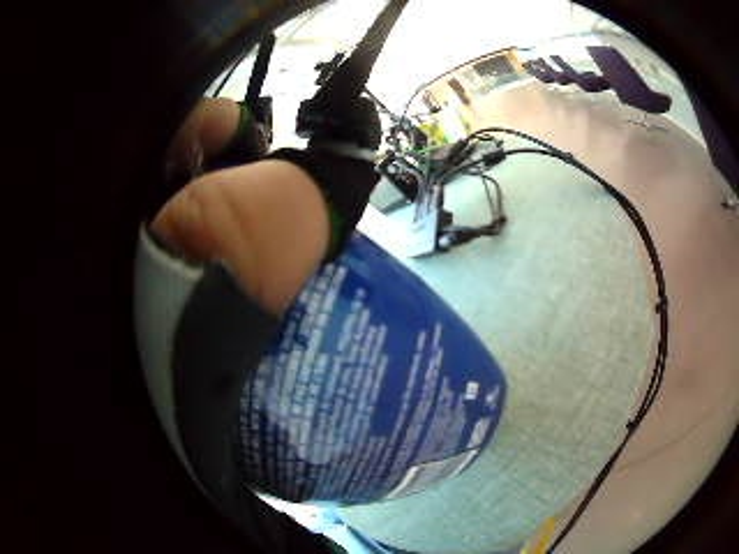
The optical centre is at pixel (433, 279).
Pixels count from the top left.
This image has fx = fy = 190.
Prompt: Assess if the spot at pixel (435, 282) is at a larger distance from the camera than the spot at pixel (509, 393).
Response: yes

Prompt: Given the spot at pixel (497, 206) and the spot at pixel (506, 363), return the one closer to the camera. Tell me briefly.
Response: Going with the spot at pixel (506, 363).

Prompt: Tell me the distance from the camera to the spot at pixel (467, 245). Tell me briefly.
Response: About 18.8 centimetres from the camera.

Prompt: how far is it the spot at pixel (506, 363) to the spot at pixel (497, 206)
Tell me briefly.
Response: Around 15.7 centimetres.

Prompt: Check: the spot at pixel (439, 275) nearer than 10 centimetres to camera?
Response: no

